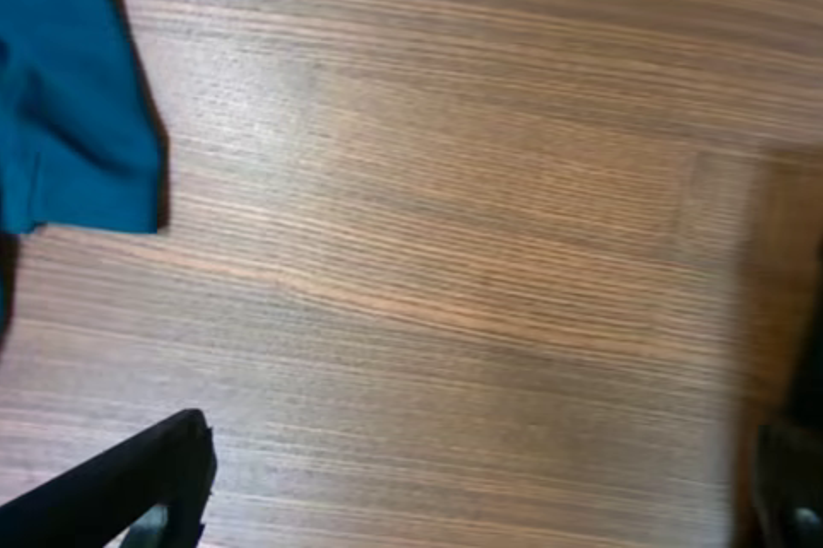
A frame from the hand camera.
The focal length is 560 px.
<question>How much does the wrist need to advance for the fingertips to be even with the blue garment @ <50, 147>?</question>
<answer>Something like 14.1 cm.</answer>
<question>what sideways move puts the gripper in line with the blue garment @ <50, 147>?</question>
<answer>Close to 17.3 cm left.</answer>
